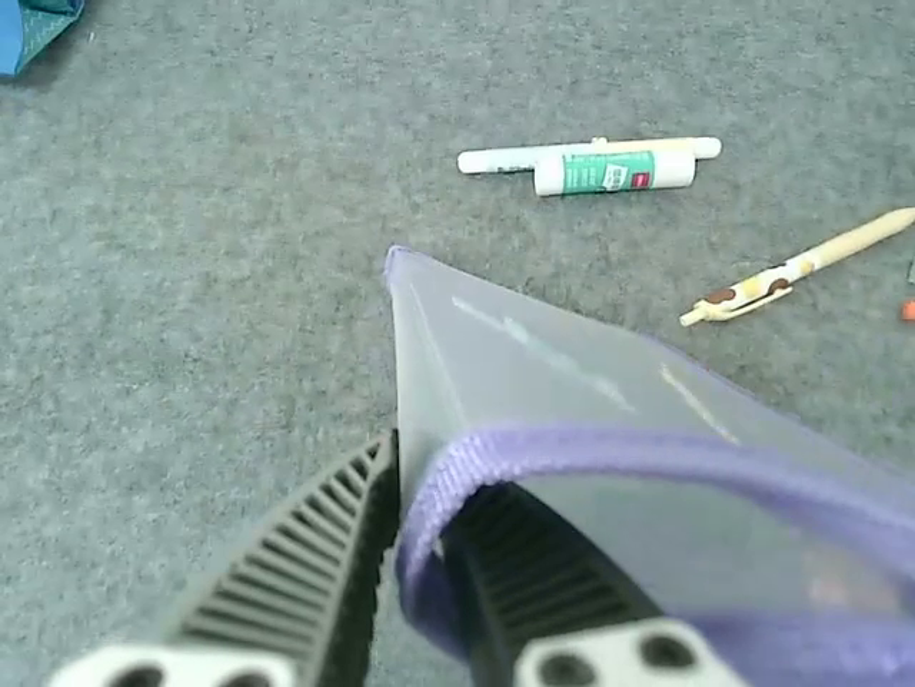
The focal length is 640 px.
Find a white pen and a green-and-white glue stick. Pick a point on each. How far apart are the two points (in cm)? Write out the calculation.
White pen: pixel (493, 161), depth: about 34.3 cm
Green-and-white glue stick: pixel (592, 172), depth: about 32.9 cm
Difference across the image: about 5.0 cm
Depth difference = 34.3 - 32.9 = 1.4 cm
Straight-line distance = sqrt(difference across the image^2 + depth difference^2) = sqrt(5.0^2 + 1.4^2) = 5.2 cm
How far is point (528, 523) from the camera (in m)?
0.10
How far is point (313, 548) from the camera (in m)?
0.09
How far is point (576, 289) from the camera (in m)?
0.32
